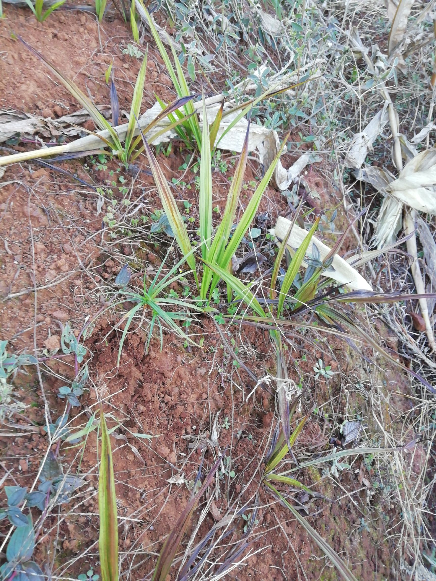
- range to the long blade of grass at (x=225, y=220): 20.2 in
- range to the dried corn husk at (x=324, y=250): 24.2 in
- range to the purple tinged leaf at (x=114, y=103): 22.0 in
- range to the narrow green shoot at (x=205, y=191): 21.3 in
